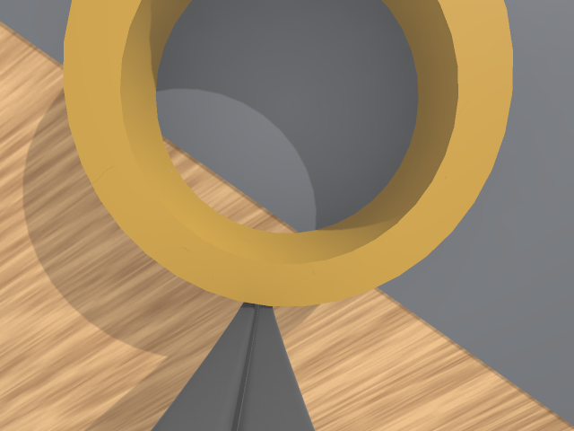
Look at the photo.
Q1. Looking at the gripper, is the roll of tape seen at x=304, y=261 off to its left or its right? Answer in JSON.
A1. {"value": "right"}

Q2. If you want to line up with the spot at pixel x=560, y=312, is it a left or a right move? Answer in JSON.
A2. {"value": "right"}

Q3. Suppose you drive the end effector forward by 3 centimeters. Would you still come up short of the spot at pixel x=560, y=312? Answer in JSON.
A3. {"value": false}

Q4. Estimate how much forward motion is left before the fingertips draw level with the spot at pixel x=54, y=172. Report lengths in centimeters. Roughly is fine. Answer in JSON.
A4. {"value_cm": 1}

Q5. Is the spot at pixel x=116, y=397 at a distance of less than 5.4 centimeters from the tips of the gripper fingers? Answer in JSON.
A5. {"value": false}

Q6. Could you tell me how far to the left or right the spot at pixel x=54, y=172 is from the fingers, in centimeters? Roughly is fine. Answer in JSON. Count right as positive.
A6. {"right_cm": -6}

